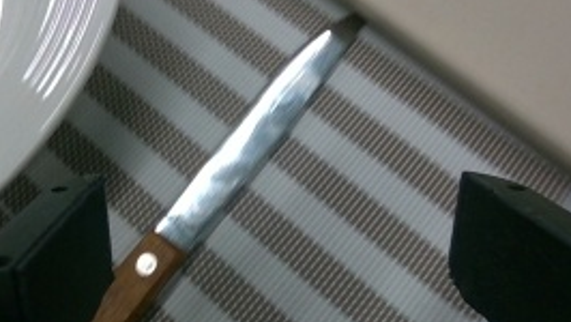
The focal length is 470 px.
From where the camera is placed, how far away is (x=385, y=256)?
15.0 cm

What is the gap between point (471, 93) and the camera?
171 mm

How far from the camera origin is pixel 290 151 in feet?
0.524

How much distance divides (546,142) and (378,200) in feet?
0.200

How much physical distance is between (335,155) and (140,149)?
0.067m

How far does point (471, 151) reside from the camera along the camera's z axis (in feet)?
0.539

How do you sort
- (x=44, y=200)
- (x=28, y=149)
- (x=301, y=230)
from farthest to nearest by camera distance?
(x=301, y=230) > (x=28, y=149) > (x=44, y=200)

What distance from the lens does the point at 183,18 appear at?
17.3cm

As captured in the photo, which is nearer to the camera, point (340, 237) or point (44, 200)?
point (44, 200)

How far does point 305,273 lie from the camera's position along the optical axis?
0.480 ft

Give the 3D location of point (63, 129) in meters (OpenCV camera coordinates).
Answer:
(-0.078, -0.011, 0.157)

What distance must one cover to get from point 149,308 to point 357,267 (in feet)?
0.216

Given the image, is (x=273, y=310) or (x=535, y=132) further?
(x=535, y=132)

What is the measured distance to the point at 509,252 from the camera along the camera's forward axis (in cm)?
8.4

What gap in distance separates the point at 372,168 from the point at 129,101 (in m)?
0.087

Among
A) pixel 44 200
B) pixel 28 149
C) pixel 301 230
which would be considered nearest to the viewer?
pixel 44 200

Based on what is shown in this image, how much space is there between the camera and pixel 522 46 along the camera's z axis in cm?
17.7

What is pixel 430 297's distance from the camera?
0.147m

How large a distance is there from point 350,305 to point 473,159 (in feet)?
0.213

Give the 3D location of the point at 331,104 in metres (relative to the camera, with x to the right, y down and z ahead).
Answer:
(0.016, -0.020, 0.166)

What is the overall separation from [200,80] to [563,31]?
13.5 centimetres

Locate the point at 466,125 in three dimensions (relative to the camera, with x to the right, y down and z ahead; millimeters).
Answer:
(62, -12, 167)

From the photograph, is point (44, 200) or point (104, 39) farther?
point (104, 39)
